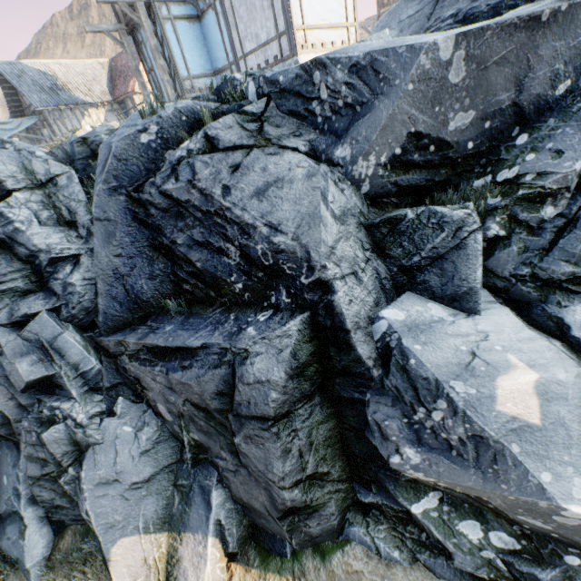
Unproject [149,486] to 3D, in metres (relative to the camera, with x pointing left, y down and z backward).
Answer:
(2.86, 3.96, -5.88)

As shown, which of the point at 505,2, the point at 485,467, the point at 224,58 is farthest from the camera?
the point at 224,58

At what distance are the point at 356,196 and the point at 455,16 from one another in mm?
4100

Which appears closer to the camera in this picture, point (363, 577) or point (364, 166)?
point (364, 166)

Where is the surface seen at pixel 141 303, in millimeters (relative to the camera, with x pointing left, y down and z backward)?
(3010, 265, -5855)

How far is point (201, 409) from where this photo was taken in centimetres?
504

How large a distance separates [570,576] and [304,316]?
5476mm

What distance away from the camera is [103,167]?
553 centimetres

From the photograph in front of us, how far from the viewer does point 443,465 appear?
4125 mm

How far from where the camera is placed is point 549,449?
3625mm

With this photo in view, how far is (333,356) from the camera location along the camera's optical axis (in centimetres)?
462

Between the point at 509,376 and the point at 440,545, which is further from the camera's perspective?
the point at 440,545

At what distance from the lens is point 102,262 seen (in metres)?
5.73

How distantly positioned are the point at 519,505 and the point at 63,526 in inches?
347

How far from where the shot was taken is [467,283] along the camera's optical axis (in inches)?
186

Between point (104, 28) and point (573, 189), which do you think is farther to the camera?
point (104, 28)

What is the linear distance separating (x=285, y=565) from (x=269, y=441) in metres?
2.98

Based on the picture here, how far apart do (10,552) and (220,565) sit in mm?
4658

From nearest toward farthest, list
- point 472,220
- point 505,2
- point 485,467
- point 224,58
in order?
point 485,467 < point 472,220 < point 505,2 < point 224,58

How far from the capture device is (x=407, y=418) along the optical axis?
4.37 metres

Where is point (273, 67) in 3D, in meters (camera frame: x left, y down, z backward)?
(0.54, -7.13, -9.30)

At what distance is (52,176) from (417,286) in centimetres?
780

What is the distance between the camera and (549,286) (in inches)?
201
